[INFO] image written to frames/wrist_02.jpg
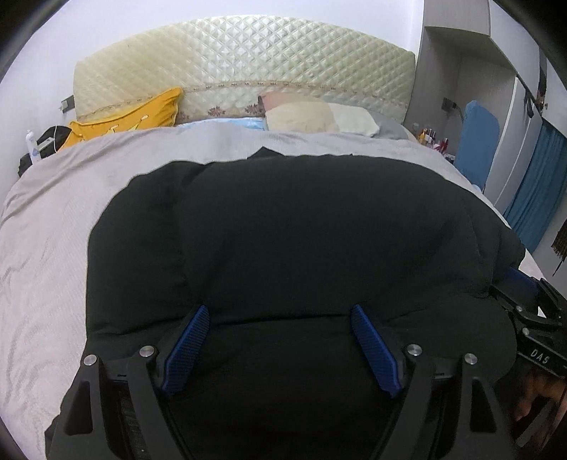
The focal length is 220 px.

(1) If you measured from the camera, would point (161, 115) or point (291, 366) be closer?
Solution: point (291, 366)
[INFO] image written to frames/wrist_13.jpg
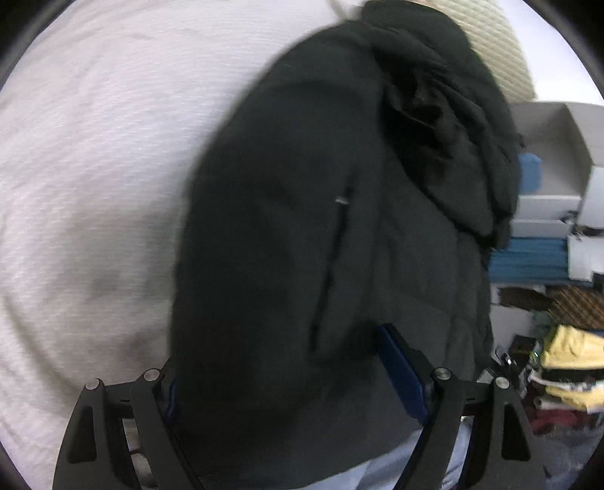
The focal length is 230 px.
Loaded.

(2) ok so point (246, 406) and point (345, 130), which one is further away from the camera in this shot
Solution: point (345, 130)
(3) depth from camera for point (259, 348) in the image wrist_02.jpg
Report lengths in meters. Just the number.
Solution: 0.091
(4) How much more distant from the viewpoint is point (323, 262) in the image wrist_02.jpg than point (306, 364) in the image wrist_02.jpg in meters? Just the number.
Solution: 0.022
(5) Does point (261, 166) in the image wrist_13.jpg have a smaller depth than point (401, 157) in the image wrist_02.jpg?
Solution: yep
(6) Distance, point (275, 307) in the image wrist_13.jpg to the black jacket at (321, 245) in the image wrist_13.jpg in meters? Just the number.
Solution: 0.035
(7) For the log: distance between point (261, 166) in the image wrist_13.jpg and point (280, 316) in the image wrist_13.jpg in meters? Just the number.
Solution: 0.064
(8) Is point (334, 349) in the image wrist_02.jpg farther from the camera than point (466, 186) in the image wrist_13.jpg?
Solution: nope
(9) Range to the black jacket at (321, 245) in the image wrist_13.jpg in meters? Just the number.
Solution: 0.105
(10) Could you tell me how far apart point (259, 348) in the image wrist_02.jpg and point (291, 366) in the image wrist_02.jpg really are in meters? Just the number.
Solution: 0.018
